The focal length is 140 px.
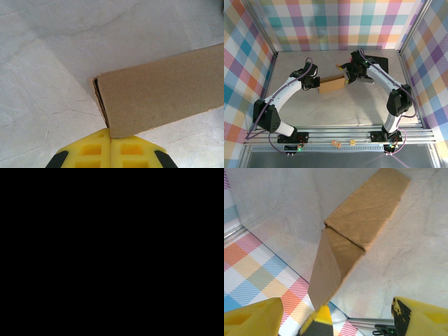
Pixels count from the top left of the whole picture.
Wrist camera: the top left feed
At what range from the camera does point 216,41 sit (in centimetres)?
26.8

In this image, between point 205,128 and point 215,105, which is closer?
point 215,105

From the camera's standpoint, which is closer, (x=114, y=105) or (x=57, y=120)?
(x=114, y=105)

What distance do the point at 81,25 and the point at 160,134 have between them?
0.23 metres

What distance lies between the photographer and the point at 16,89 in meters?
0.20

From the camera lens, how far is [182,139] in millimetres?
264

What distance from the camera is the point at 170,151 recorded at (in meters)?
0.26

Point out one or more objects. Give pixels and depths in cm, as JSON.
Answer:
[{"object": "box", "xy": [164, 94], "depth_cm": 8.3}]

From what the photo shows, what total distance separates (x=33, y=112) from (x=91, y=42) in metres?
0.14

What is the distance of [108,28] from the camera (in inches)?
8.83

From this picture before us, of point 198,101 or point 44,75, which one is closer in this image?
point 198,101

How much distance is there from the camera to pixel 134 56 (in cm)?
23.6

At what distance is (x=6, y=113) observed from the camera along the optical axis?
20.1 centimetres

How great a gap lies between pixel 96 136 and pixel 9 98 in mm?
189

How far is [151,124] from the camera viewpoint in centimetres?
7.4

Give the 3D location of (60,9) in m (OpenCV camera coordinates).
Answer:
(-0.076, -0.115, 0.208)

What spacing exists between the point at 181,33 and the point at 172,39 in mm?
23

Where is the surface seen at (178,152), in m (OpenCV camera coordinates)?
(0.132, 0.132, 0.264)
